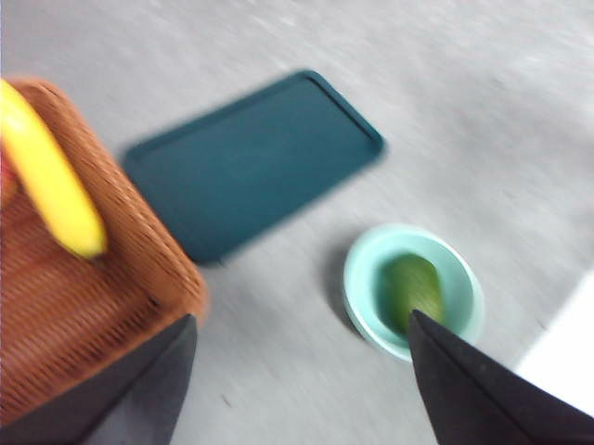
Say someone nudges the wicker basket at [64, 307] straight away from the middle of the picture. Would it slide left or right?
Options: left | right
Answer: left
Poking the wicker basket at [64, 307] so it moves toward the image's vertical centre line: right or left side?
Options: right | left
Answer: left
